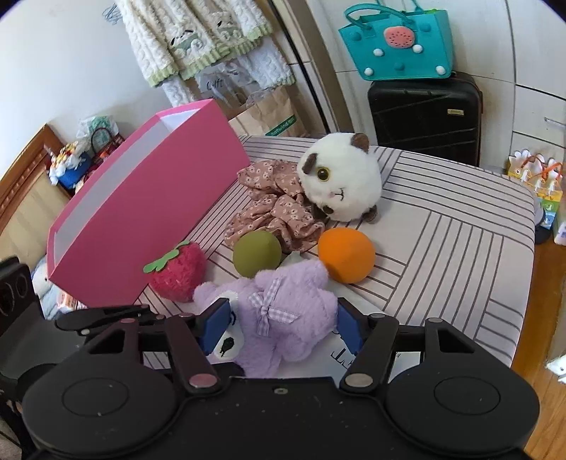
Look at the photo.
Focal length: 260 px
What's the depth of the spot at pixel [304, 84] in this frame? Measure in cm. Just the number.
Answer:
114.4
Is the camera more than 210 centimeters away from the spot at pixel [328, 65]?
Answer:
no
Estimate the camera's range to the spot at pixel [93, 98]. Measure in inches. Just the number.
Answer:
40.9
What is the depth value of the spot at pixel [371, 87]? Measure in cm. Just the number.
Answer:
67.7
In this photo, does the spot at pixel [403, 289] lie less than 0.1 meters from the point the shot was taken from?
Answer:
no
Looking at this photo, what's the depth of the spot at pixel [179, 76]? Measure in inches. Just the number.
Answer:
33.8
